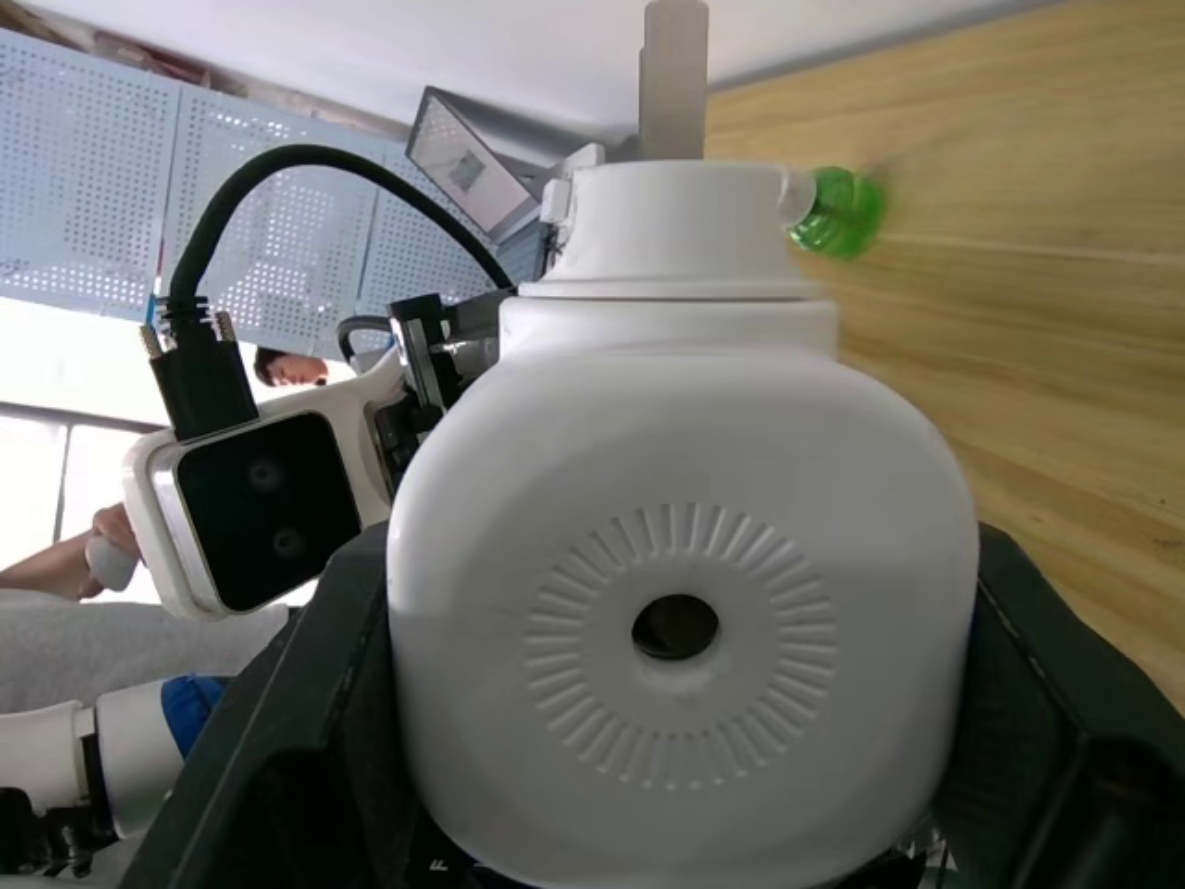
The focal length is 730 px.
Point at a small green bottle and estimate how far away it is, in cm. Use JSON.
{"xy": [841, 223], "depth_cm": 36.3}
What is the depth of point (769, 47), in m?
0.477
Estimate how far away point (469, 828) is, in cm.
7.2
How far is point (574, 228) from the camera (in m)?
0.076
